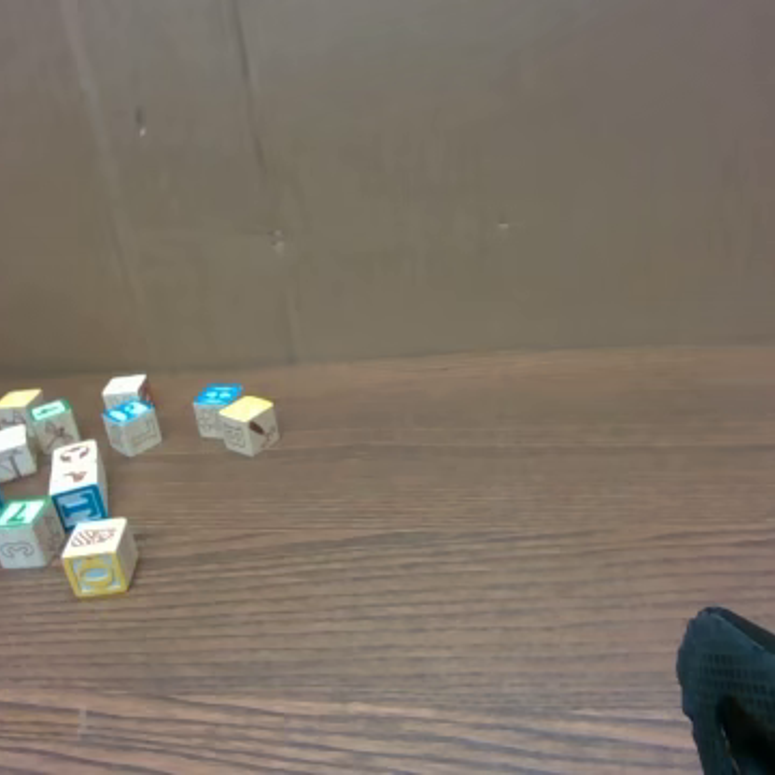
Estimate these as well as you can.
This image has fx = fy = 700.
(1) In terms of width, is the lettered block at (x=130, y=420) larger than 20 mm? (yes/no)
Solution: yes
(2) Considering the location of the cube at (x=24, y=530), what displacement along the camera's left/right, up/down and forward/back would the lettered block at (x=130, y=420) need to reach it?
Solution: 28 mm to the left, then 59 mm down, then 112 mm back
